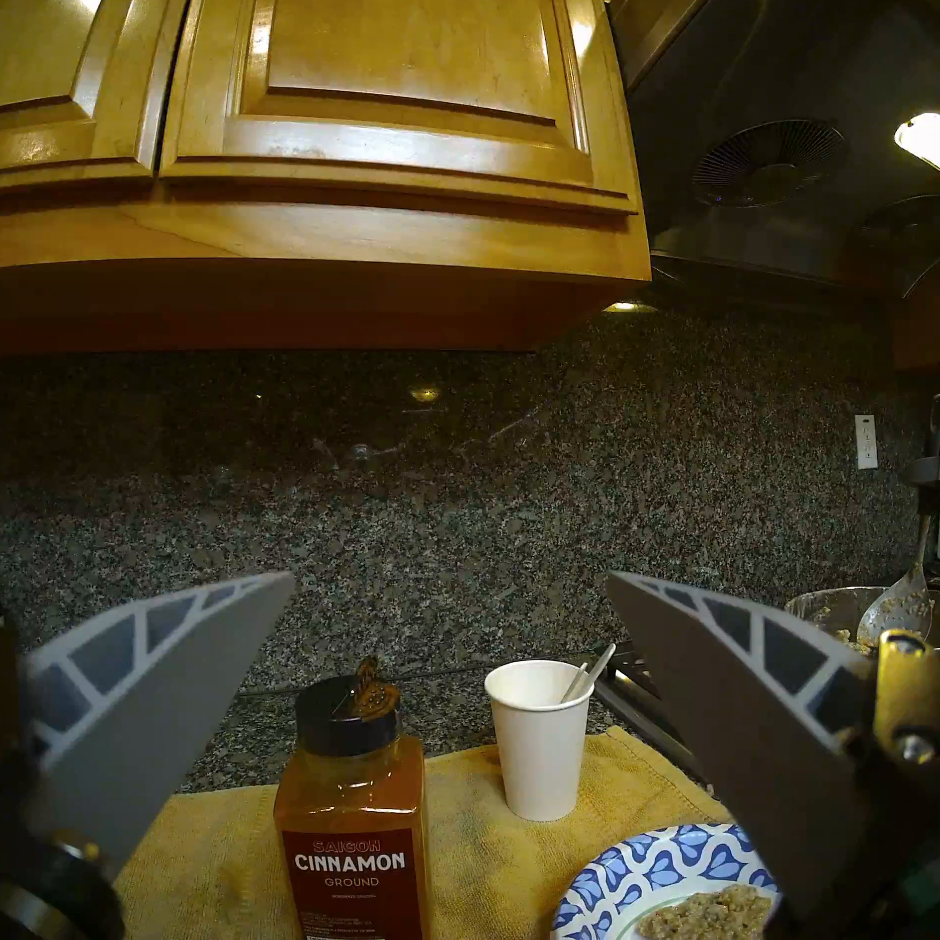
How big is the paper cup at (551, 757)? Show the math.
Actual span ≈ 12.7 cm
Endpoints: (533, 660), (562, 816)
Apparent span = √((562 - 533)² + (816 - 660)²) = 159 px
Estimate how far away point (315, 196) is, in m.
0.376
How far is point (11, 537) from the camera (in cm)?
53.7
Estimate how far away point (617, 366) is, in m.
0.751
